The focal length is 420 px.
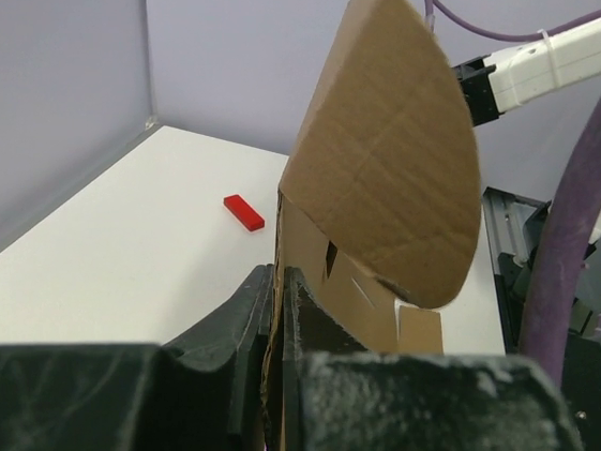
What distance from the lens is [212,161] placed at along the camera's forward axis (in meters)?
0.84

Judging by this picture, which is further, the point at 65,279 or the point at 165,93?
the point at 165,93

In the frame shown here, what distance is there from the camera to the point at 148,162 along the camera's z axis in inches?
31.66

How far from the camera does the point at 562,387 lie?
52.2 cm

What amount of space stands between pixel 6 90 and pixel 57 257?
0.24 m

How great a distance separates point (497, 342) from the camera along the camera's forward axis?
56.9cm

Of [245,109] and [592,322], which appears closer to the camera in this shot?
[592,322]

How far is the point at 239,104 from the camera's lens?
89.7 cm

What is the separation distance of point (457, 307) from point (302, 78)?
1.687 ft

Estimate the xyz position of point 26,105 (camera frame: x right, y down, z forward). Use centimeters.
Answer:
(-40.9, -17.9, 61.3)

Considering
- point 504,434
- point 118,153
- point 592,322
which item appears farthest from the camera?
point 118,153

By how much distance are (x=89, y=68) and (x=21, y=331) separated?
18.40 inches

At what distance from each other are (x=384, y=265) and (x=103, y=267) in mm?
554

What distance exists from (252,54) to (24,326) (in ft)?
2.01

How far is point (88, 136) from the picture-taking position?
772mm

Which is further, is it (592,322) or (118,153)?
(118,153)

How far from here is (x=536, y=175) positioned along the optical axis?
2.681ft

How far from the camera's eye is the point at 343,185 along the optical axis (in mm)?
110

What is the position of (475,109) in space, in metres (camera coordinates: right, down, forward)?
(0.191, -0.127, 0.460)

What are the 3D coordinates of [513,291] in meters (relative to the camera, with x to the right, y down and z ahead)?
(0.325, 0.101, 0.639)

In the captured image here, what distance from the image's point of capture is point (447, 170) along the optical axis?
10.3 cm

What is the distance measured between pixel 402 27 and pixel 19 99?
0.68 meters

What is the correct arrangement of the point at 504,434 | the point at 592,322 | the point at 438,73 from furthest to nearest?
the point at 592,322 > the point at 438,73 > the point at 504,434
